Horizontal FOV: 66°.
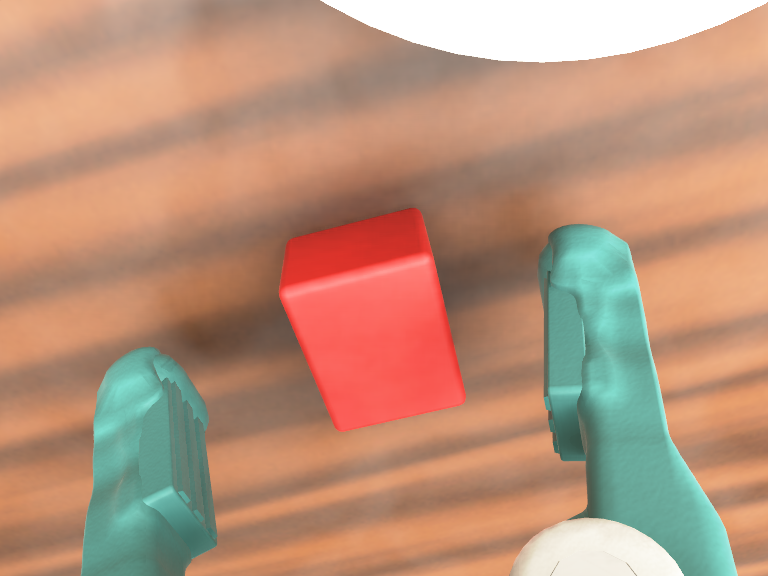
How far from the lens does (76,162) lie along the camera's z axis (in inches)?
4.57

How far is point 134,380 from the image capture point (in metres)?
0.11

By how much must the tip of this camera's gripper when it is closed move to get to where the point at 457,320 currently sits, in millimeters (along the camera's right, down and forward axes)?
(22, -1, 21)

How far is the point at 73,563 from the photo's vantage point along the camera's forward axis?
7.31 inches

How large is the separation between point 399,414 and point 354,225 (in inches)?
1.65

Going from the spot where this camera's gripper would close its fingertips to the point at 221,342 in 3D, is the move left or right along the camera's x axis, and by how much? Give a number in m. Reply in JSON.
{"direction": "left", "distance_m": 0.034}

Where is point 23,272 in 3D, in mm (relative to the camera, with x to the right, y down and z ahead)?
(-78, -3, 129)

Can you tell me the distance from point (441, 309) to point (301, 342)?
0.093 ft

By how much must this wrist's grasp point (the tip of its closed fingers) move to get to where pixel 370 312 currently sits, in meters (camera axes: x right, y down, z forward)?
(0.002, -0.004, -0.009)

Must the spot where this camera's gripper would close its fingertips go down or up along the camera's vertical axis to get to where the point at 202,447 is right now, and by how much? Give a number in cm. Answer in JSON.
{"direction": "down", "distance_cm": 2.2}

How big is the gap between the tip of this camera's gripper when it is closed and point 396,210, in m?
0.03

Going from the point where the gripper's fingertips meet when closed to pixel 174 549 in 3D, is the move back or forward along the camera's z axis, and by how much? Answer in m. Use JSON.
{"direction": "back", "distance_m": 0.031}

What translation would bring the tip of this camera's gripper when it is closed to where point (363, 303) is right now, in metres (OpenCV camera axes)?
(0.001, -0.005, -0.011)

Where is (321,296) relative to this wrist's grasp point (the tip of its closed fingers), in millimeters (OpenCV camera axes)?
(-7, -7, -12)

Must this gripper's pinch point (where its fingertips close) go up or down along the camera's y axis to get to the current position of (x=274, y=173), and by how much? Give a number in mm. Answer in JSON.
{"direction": "up", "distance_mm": 32}

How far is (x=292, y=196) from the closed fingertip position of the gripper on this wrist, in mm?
31

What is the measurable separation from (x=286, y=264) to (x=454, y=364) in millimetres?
40

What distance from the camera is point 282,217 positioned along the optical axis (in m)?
0.12

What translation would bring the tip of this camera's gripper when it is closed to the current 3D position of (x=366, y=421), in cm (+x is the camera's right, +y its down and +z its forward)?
(0.1, 2.1, 0.7)

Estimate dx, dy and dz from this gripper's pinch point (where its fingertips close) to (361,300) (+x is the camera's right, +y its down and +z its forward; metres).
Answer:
(0.000, -0.006, -0.011)
